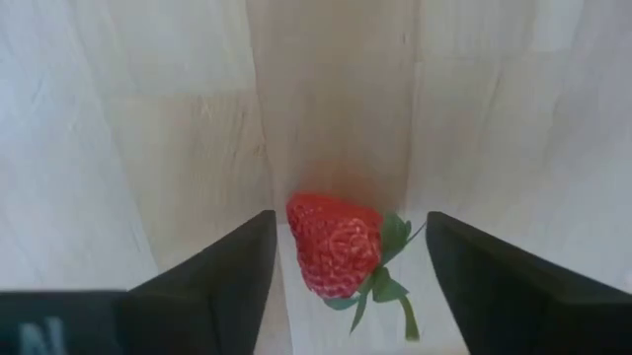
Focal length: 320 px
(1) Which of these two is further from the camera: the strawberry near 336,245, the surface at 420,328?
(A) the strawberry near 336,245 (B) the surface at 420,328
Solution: B
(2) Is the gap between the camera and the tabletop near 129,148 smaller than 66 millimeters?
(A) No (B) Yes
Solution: A
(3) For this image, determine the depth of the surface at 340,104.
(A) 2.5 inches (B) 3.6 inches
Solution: B
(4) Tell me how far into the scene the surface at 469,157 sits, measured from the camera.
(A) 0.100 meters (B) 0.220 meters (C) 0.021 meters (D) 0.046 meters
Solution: A
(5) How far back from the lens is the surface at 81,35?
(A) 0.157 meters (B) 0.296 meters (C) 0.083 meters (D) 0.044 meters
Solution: C
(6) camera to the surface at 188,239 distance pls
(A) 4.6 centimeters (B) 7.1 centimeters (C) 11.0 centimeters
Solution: C
